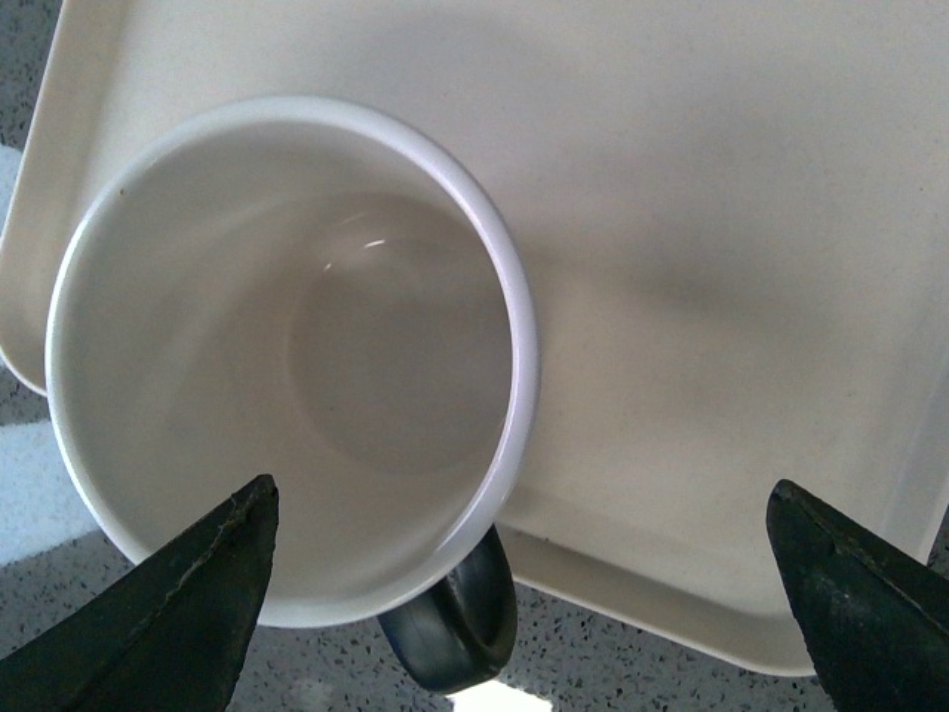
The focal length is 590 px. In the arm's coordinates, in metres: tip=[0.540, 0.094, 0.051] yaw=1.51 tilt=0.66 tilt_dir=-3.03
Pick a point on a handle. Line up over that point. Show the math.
Handle: pixel (452, 634)
Going straight down, the gripper lands at: (521, 495)
Offset right in the picture ≈ -0.013 m
Offset up in the picture ≈ -0.029 m
Picture right, in the arm's axes = (cos(yaw), sin(yaw)) = (cos(1.51), sin(1.51)) = (0.061, 0.998)
Picture up, in the arm's axes = (-sin(yaw), cos(yaw)) = (-0.998, 0.061)
Move = offset right × picture right + offset up × picture up = -0.013 × (0.061, 0.998) + (-0.029) × (-0.998, 0.061) = (0.028, -0.015) m
New position = tip + move = (0.540, 0.094) + (0.028, -0.015) = (0.568, 0.079) m
Distance to move = √(0.028² + (-0.015)²) = 0.032 m
Lined up to begin with (within 0.02 m)? 0.032 ≥ 0.02, so no
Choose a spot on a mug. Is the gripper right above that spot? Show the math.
Mug: pixel (291, 297)
Going straight down, the gripper lands at: (521, 495)
Offset right in the picture ≈ -0.076 m
Offset up in the picture ≈ 0.052 m
Picture right, in the arm's axes = (cos(yaw), sin(yaw)) = (cos(1.51), sin(1.51)) = (0.061, 0.998)
Picture up, in the arm's axes = (-sin(yaw), cos(yaw)) = (-0.998, 0.061)
Move = offset right × picture right + offset up × picture up = -0.076 × (0.061, 0.998) + 0.052 × (-0.998, 0.061) = (-0.057, -0.073) m
New position = tip + move = (0.540, 0.094) + (-0.057, -0.073) = (0.483, 0.021) m
Distance to move = √((-0.057)² + (-0.073)²) = 0.093 m
Lined up (within 0.02 m)? 0.093 ≥ 0.02, so no
